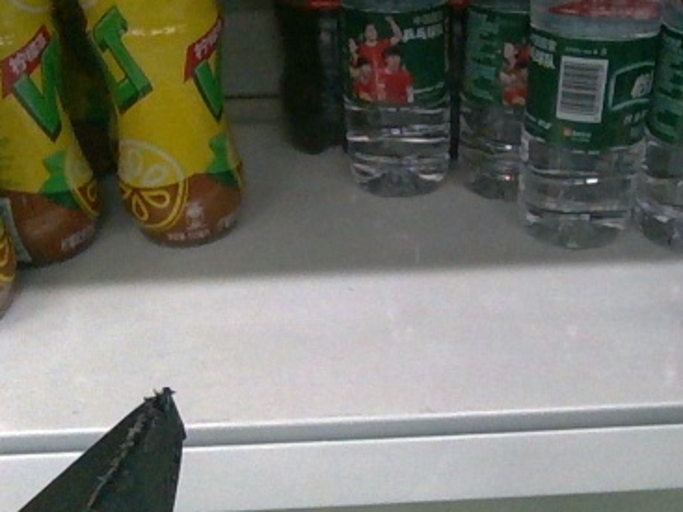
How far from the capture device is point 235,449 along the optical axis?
29.6cm

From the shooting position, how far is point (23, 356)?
1.141ft

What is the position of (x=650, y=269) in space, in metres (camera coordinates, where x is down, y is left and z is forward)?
(0.007, -0.162, 0.378)

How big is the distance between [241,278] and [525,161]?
16.4 centimetres

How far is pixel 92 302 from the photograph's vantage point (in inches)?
15.05

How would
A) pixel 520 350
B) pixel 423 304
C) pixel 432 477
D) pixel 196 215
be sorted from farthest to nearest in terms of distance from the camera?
pixel 196 215
pixel 423 304
pixel 520 350
pixel 432 477

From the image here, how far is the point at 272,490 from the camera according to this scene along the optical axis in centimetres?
30.0

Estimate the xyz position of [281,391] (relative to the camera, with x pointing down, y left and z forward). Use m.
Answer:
(0.057, 0.024, 0.317)

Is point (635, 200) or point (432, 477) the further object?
point (635, 200)

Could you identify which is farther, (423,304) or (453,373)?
(423,304)

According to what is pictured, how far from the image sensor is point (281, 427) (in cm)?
30.1

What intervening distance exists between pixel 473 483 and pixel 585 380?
6.4 centimetres

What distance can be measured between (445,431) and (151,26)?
0.227 meters

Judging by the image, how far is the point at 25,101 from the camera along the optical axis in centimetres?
37.2

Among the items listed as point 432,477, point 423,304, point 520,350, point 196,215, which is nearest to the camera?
point 432,477

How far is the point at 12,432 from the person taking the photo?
30.6 cm

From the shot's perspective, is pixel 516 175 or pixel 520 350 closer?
pixel 520 350

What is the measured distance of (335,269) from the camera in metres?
0.398

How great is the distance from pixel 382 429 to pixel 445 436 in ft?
0.085

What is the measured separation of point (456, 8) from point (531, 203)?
124 mm

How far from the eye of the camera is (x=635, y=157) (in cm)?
37.3

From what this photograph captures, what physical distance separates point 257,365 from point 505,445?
11.3cm

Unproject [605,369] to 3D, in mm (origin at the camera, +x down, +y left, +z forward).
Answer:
(50, -115, 314)
